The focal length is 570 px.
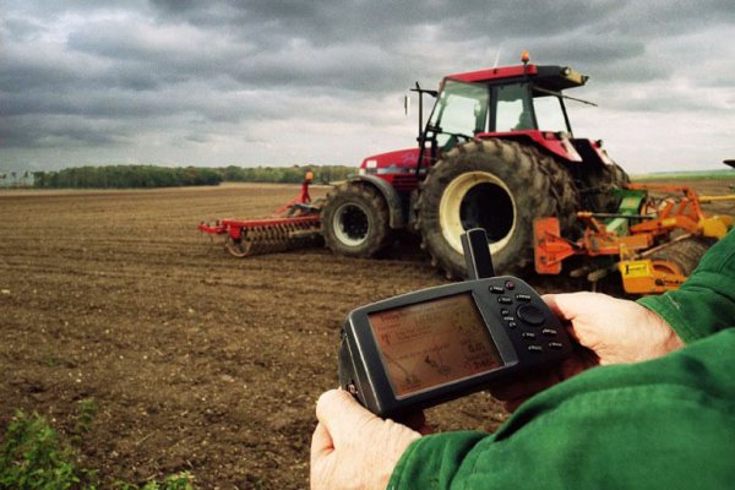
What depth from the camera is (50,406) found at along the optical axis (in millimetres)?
3080

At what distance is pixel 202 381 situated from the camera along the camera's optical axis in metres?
3.37

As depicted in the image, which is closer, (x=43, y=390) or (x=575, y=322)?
(x=575, y=322)

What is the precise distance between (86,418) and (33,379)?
831 millimetres

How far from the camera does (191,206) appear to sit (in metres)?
19.3

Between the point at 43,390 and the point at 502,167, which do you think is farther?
the point at 502,167

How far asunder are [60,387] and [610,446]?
11.7ft

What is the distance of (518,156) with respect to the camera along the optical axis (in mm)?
5156

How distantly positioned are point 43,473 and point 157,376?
3.70ft

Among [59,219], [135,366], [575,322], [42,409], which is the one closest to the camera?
[575,322]

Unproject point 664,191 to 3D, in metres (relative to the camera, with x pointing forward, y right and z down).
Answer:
(5.85, 3.05, -0.55)

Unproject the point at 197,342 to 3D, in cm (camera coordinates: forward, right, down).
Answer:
(408, -122, 70)

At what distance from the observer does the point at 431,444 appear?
64 centimetres

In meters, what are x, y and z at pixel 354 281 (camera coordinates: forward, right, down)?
(6.01, -0.14, 0.38)

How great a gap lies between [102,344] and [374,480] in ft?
12.7

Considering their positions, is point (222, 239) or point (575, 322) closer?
point (575, 322)

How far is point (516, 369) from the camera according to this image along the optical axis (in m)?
1.06

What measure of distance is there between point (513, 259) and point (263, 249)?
3.62 metres

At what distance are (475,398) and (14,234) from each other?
35.4 ft

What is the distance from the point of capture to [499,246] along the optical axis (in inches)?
210

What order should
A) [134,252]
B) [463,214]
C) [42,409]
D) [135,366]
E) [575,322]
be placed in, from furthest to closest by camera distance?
[134,252]
[463,214]
[135,366]
[42,409]
[575,322]

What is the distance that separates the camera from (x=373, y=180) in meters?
6.85

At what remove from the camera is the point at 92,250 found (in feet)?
28.1
